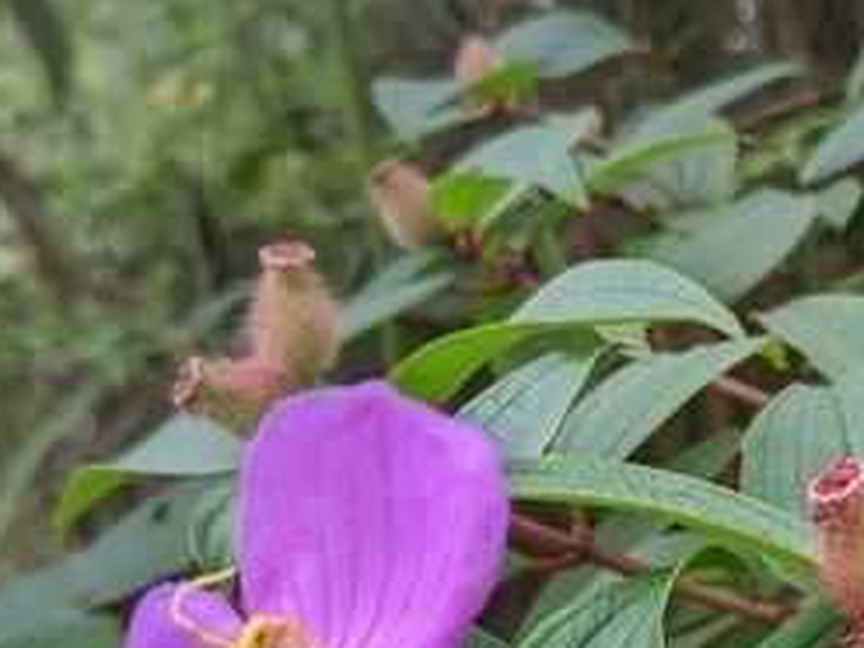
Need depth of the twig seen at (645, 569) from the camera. 30.8 cm
